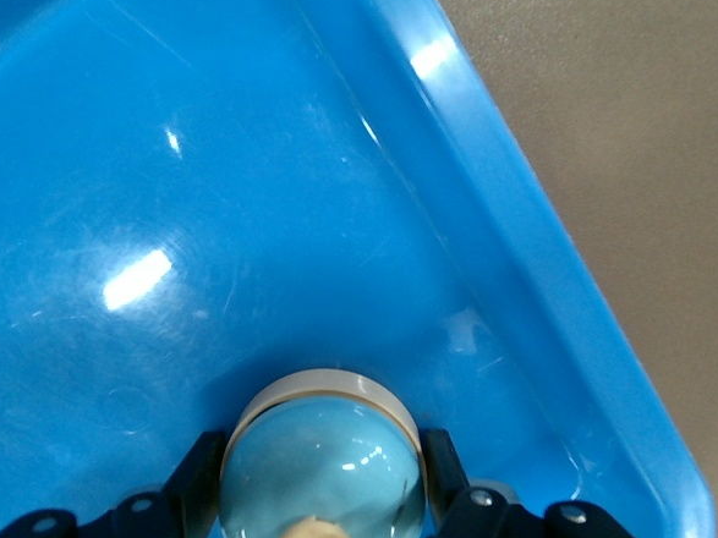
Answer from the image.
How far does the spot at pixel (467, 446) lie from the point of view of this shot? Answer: ~0.157 m
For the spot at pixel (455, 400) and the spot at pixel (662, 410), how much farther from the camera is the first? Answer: ~0.029 m
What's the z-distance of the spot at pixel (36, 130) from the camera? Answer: ~0.138 m
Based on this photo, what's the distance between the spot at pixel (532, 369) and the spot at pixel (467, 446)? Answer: ~0.036 m
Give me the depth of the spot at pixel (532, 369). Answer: ~0.144 m
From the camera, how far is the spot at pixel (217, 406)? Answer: ~0.153 m
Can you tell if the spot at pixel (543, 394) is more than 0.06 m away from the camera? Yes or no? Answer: yes
